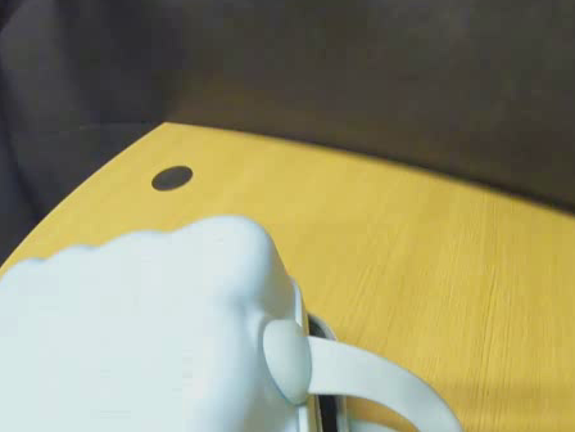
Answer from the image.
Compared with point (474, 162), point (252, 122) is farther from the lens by 12 cm.
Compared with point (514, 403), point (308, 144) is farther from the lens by 31 cm.
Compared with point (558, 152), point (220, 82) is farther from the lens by 15 cm.
